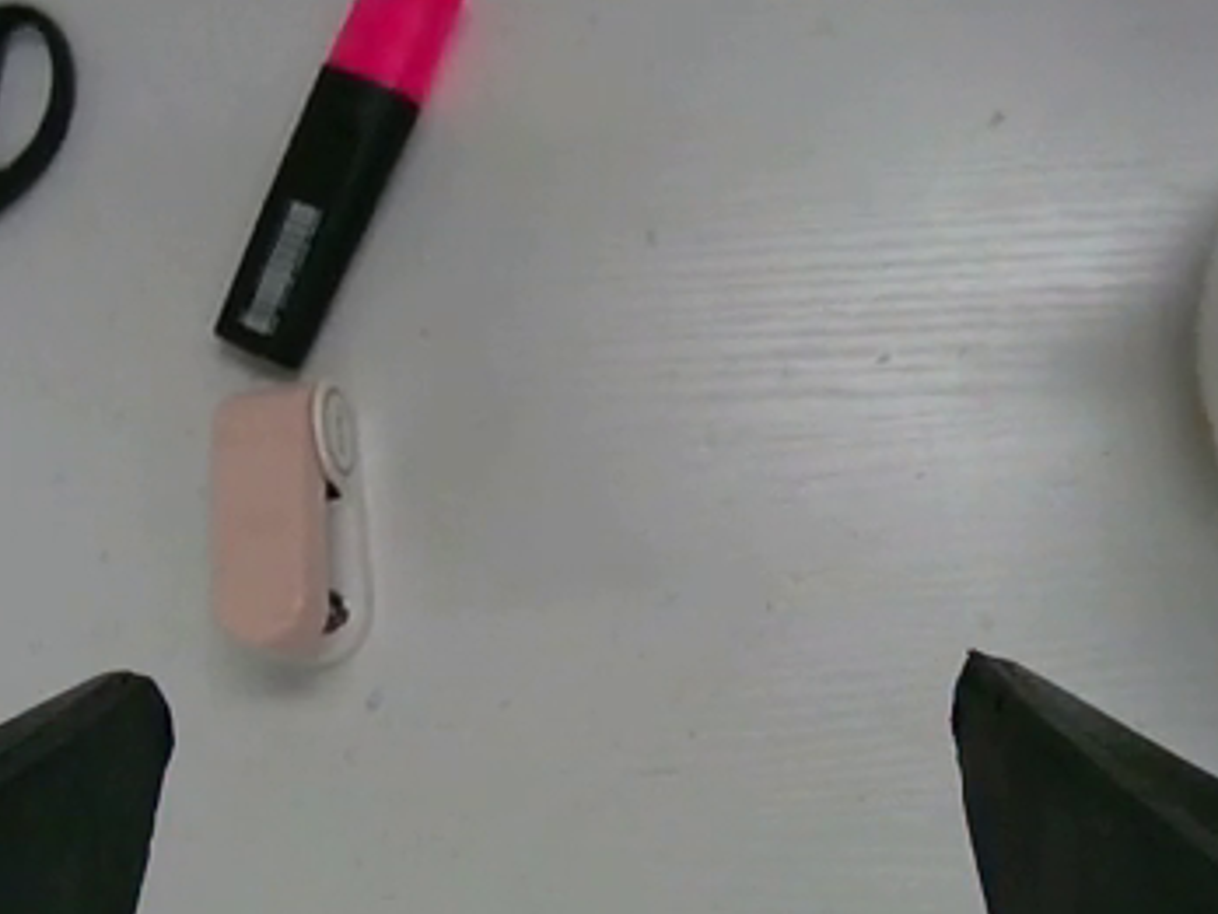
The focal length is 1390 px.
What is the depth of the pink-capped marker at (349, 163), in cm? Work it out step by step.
Physical size ≈ 2.5 cm
Opposite edges: (293, 137), (385, 180)
Size in pixels = √((385 − 293)² + (180 − 137)²) = 102 px
Depth = focal length × physical size ÷ size in pixels = 1390 × 2.5 ÷ 102 = 34.1 cm
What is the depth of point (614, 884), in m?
0.32
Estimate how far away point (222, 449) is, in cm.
31.3
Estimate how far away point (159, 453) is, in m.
0.35
